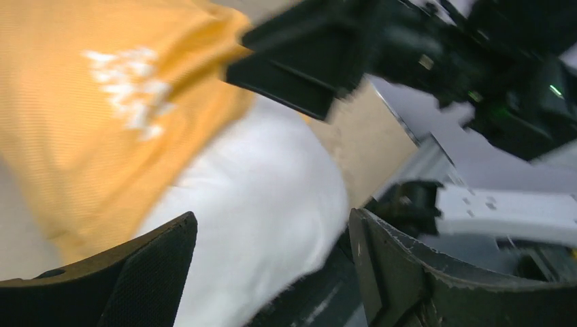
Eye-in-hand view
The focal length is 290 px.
**Question:** What depth does the camera see the orange-yellow pillowcase at (81, 157) at (inches)? Answer in JSON.
**Answer:** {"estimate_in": 9.2}

**Question:** Assess if the white pillow at (258, 171) is at a larger distance from the camera than the white arm link at (504, 214). Answer in JSON.
**Answer:** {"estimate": false}

**Question:** Distance from camera to the spot at pixel (501, 199) minus distance to the spot at pixel (88, 234): what is it (inches)? Answer in JSON.
**Answer:** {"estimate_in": 5.7}

**Question:** what is distance of the spot at pixel (227, 279) to the camera
(Unit: inches) Answer in JSON.
**Answer:** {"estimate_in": 9.0}

**Question:** Check which of the spot at pixel (122, 122) and the spot at pixel (177, 221) is farther from the camera. Answer in JSON.
**Answer:** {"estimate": "spot at pixel (122, 122)"}

**Question:** how far is it the orange-yellow pillowcase at (81, 157) to the white pillow at (258, 171)
(Unit: inches) Answer in JSON.
**Answer:** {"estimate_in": 5.7}

**Question:** Identify whichever of the spot at pixel (75, 147) and the spot at pixel (297, 154) lies farther from the camera. Answer in JSON.
**Answer:** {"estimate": "spot at pixel (297, 154)"}

